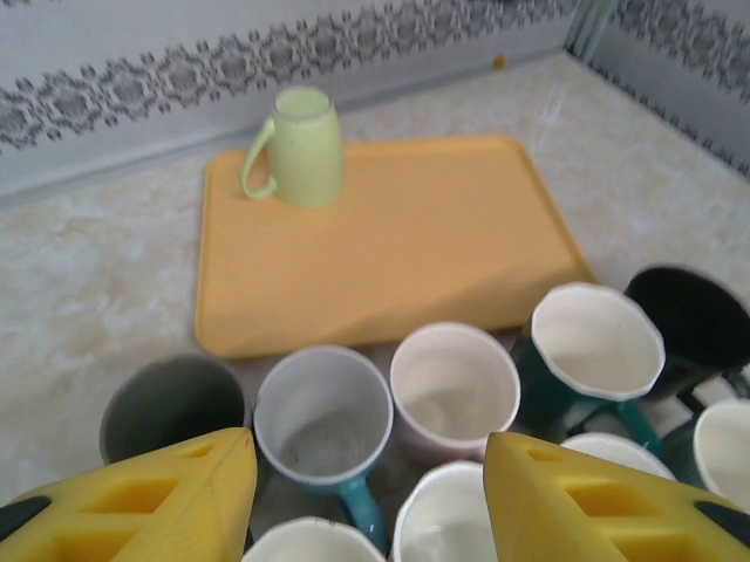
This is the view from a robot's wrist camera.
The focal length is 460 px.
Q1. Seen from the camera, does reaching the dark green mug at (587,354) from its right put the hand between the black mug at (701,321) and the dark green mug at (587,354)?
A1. yes

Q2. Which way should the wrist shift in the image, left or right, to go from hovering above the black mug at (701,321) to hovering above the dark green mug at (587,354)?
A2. left

